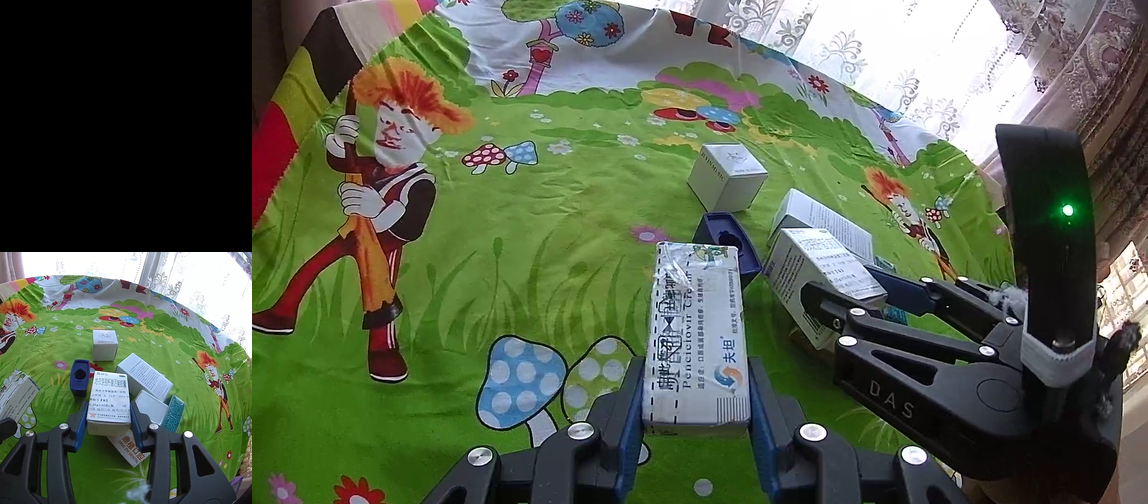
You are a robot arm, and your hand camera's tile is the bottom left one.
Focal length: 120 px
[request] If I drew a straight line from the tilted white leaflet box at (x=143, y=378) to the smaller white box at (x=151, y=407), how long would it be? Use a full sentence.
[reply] Going straight from the tilted white leaflet box at (x=143, y=378) to the smaller white box at (x=151, y=407) covers 4.3 cm.
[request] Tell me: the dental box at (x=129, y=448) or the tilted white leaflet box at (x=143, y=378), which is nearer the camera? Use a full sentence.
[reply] The dental box at (x=129, y=448) and the tilted white leaflet box at (x=143, y=378) differ in depth, and the closer of them is the dental box.
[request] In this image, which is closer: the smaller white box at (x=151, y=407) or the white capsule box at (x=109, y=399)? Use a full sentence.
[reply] Measured from the camera, the closer of the smaller white box at (x=151, y=407) and the white capsule box at (x=109, y=399) is the white capsule box.
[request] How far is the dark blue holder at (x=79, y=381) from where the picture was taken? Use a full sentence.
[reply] The distance between the camera and the dark blue holder at (x=79, y=381) comes out to 15.9 cm.
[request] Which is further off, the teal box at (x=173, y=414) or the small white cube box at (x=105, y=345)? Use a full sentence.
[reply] Of the teal box at (x=173, y=414) and the small white cube box at (x=105, y=345), the one with the larger depth is the small white cube box.
